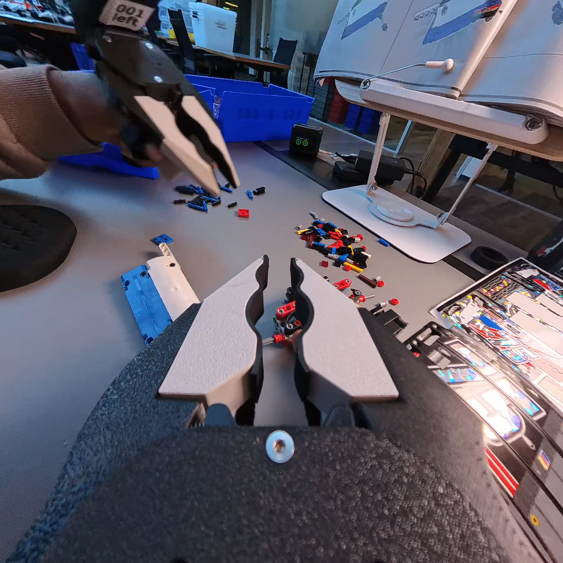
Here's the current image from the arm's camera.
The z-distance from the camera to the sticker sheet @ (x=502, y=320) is 0.25 m.
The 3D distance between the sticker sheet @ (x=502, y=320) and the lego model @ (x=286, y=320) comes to 0.24 m.
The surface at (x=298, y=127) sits 0.57 m from the camera.
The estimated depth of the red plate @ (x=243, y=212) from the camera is 0.35 m.
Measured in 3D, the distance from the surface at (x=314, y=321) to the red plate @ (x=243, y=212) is 0.29 m.
